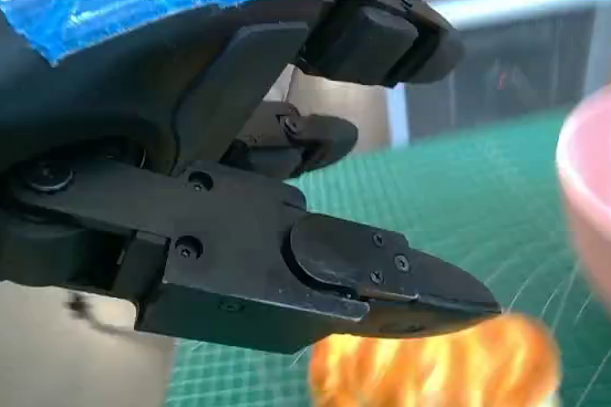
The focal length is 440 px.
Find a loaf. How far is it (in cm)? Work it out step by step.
Location: (436, 384)
Edges: (309, 384), (560, 384)
Span in pixels = 560 - 309 = 251 px
True span: about 10.7 cm
Distance from the camera = focal length * true span / span in pixels = 440 * 10.7 / 251 = 18.8 cm
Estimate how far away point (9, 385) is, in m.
0.28
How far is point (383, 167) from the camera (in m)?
0.39
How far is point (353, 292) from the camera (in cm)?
8.0
